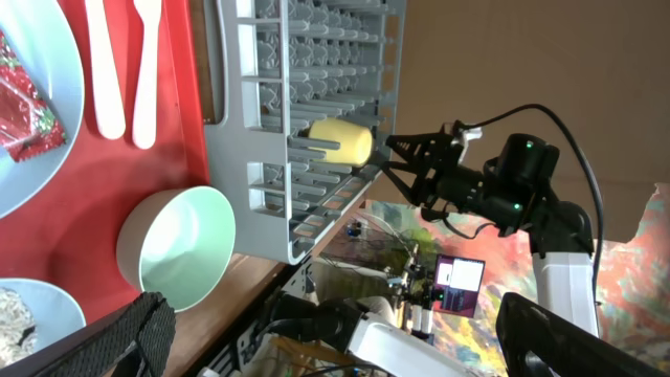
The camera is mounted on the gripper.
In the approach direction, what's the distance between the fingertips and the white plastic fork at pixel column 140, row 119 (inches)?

8.3 in

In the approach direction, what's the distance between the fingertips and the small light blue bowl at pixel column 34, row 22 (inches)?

6.2 in

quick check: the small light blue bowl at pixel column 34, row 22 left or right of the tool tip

Left

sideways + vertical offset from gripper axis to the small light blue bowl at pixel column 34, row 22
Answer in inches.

7.2 in left and 2.9 in up

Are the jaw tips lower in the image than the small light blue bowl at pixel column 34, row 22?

Yes

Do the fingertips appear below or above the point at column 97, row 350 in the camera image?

Above

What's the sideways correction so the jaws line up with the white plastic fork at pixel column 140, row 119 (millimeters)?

165 mm left

